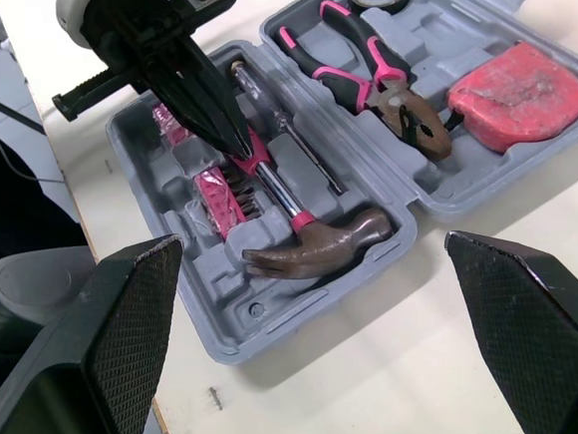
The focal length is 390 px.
Please report the distance between the lens and the spot at pixel (188, 217). Answer in centimeters.

23.2 cm.

please estimate depth for the spot at pixel (272, 182)
Answer in centimeters.

22.3 cm.

please estimate depth for the spot at pixel (434, 235)
Answer in centimeters.

20.6 cm.

